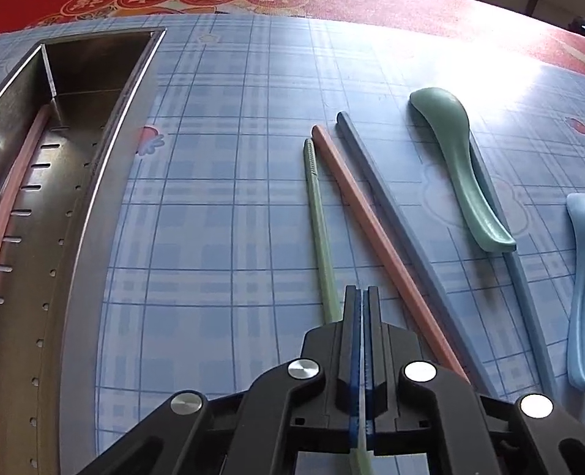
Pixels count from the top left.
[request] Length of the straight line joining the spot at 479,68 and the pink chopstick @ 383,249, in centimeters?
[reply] 24.5 centimeters
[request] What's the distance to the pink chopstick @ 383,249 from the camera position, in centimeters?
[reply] 15.6 centimeters
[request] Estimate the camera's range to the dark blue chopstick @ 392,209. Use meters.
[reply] 0.170 meters
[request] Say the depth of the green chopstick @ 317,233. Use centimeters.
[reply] 16.3 centimeters
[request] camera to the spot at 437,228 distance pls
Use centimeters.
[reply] 17.2 centimeters
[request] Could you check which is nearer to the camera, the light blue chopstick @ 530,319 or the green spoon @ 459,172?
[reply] the light blue chopstick
